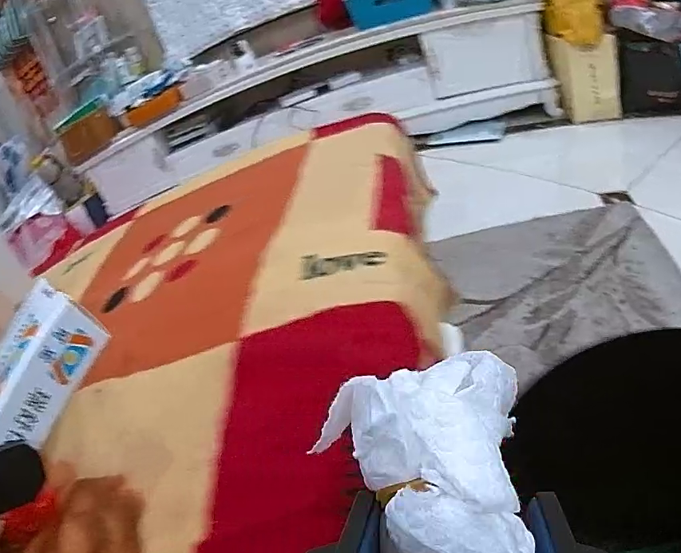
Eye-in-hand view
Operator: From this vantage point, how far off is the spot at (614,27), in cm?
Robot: about 139.8 centimeters
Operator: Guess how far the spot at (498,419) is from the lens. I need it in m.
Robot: about 0.108 meters
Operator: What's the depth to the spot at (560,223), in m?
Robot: about 1.123 meters
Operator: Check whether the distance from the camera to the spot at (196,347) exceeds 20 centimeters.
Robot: yes
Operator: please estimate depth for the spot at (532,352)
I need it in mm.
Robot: about 834 millimeters
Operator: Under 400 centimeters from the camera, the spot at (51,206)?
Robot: yes
